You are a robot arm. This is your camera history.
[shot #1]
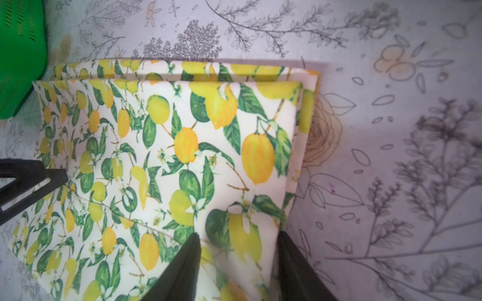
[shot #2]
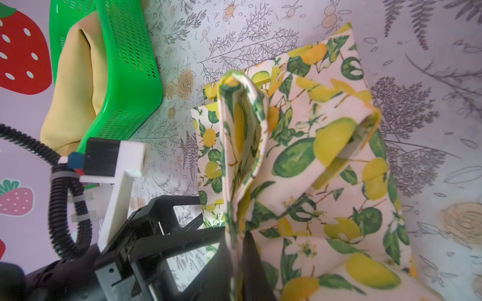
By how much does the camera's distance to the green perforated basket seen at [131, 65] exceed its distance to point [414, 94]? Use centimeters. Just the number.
12.5

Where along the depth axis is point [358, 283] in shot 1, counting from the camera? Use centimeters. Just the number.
8.2

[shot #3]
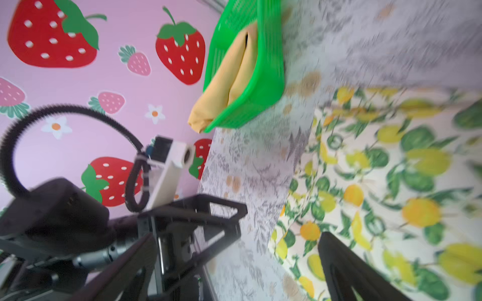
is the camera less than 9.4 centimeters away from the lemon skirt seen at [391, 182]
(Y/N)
N

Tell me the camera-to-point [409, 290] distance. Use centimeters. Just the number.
13.6

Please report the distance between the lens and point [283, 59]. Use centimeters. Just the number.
37.5

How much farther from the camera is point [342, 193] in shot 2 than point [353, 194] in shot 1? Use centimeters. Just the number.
4.6

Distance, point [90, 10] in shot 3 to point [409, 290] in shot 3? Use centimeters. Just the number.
77.8

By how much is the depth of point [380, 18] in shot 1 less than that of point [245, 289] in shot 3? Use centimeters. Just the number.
23.2

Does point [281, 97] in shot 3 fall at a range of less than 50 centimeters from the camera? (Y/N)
Y

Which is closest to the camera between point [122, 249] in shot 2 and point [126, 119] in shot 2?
point [122, 249] in shot 2

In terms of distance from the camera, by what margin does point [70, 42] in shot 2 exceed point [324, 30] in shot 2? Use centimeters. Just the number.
4.8

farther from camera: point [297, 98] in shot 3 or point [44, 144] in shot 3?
point [44, 144] in shot 3

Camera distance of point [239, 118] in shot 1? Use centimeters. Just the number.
9.4

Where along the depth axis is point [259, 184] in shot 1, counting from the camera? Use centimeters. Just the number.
9.0

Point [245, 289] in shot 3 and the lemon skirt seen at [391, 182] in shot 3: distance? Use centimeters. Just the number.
30.2

